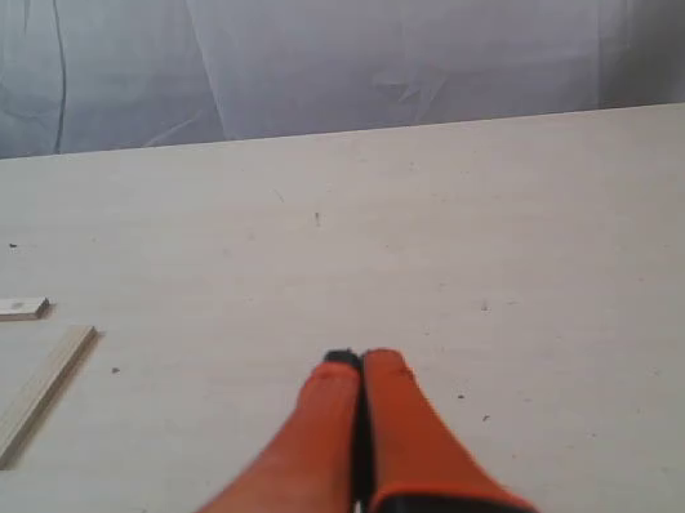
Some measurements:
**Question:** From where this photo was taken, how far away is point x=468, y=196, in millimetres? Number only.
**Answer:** 536

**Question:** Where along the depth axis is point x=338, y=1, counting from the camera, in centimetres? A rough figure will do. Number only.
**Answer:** 71

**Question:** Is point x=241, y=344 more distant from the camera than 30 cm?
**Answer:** Yes

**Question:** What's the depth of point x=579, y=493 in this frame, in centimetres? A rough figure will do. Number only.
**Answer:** 30

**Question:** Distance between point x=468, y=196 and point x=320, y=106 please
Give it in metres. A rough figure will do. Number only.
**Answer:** 0.32

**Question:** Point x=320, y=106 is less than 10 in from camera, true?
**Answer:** No

